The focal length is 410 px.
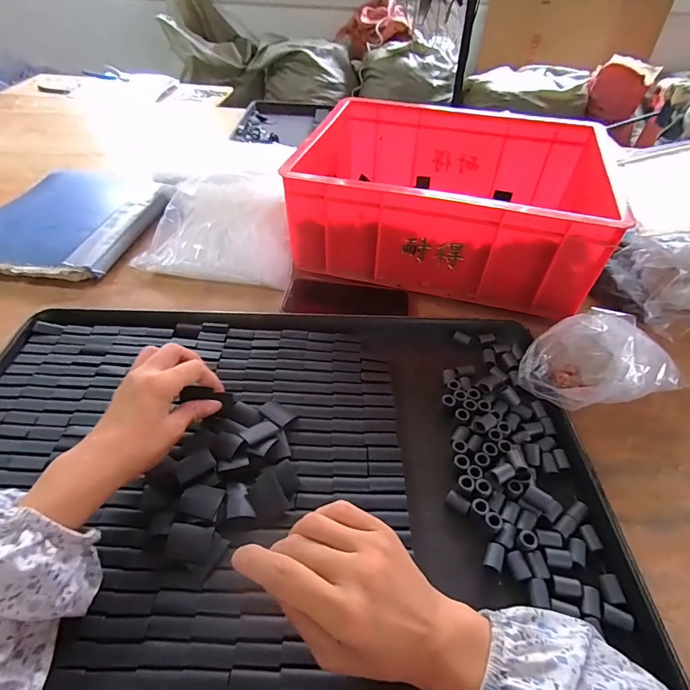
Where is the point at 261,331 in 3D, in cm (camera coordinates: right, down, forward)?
(-10.0, -1.6, 49.5)

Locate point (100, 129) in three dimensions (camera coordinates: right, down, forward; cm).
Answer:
(-62.4, -55.0, 105.2)

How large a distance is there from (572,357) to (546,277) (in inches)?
4.28

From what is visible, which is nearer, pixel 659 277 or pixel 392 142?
pixel 659 277

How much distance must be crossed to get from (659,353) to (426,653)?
371 millimetres

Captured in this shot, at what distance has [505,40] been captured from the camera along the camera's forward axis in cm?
225.3

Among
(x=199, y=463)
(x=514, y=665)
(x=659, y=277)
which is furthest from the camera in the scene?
(x=659, y=277)

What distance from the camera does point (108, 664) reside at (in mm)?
272

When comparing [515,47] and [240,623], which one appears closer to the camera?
[240,623]

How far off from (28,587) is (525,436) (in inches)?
15.90

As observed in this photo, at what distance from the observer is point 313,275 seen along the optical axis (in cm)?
59.3

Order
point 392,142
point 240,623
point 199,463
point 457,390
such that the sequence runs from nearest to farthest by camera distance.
point 240,623 < point 199,463 < point 457,390 < point 392,142

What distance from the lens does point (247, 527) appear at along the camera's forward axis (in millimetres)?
334

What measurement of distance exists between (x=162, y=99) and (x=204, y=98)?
0.439ft

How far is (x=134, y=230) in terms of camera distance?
639mm

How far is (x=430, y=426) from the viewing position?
1.334 ft

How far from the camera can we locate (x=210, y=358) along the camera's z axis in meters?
0.458

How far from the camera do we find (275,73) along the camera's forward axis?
2.219m

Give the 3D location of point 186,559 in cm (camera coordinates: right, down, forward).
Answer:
(-12.0, 16.1, 31.1)

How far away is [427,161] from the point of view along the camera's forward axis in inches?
28.16

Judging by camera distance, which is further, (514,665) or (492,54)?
(492,54)

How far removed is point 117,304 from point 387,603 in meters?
0.488

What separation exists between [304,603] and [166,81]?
1.685m
